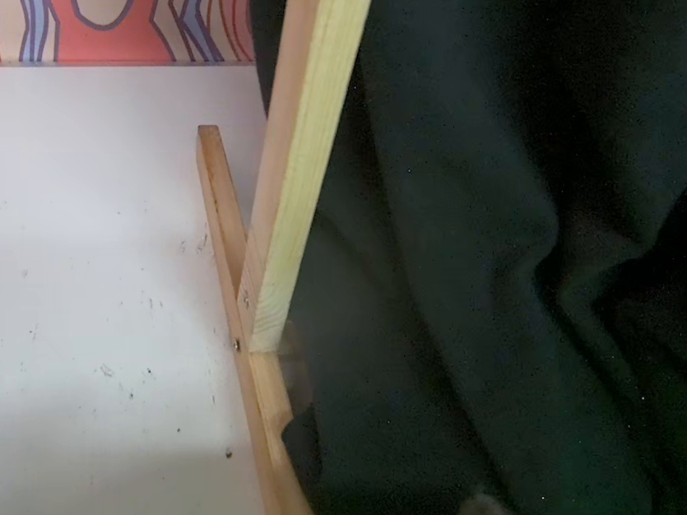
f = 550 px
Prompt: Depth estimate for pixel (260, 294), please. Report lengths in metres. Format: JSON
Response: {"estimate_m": 0.199}

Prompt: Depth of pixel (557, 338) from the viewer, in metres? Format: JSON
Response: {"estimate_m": 0.190}

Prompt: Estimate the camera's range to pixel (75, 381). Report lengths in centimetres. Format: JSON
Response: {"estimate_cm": 21.4}

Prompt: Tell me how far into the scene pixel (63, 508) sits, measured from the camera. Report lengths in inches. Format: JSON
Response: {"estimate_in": 7.2}

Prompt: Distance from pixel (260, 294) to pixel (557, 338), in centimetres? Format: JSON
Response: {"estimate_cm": 9.0}

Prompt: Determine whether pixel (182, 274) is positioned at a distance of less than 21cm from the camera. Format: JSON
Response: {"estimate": false}

